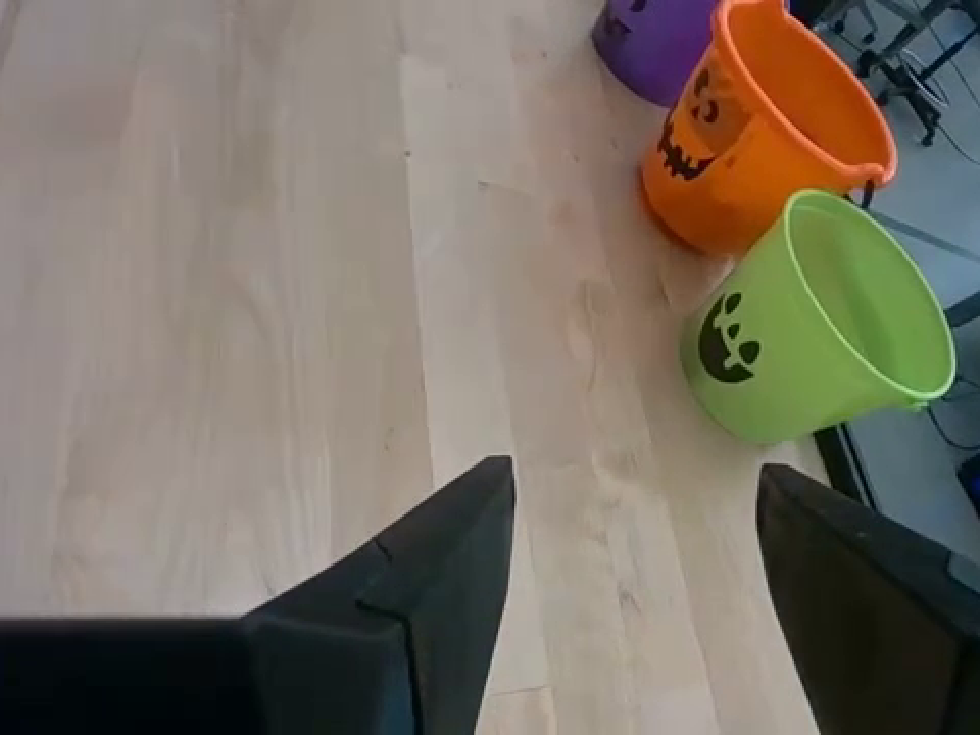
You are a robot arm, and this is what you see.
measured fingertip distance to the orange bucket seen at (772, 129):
35.3 centimeters
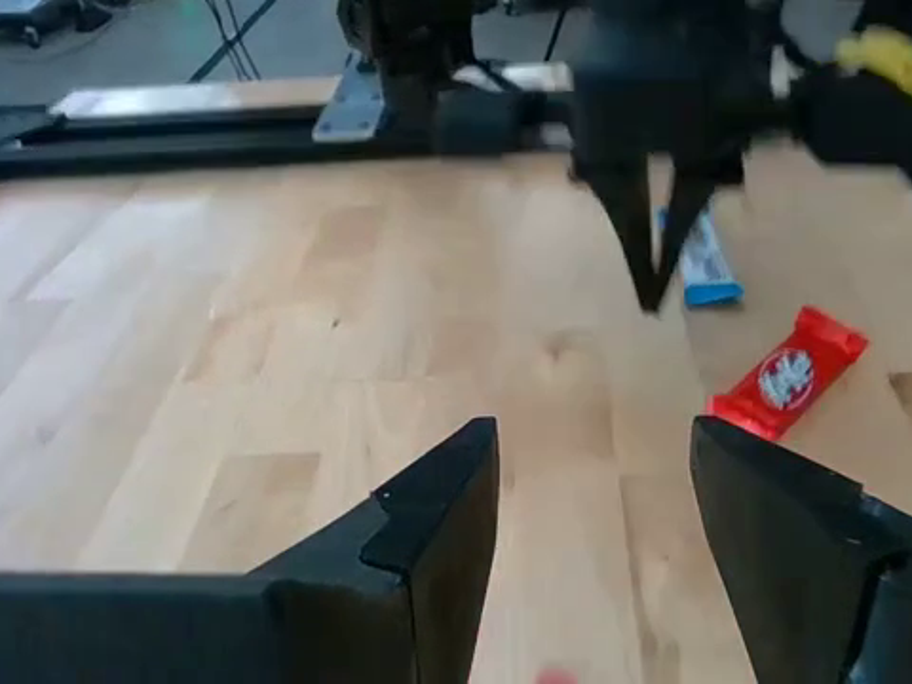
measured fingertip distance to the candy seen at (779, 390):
21.5 centimeters
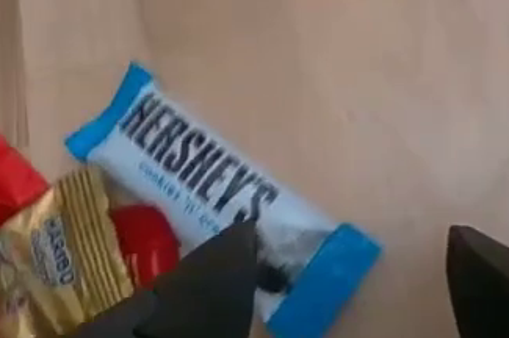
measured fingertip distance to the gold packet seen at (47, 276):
8.3 centimeters
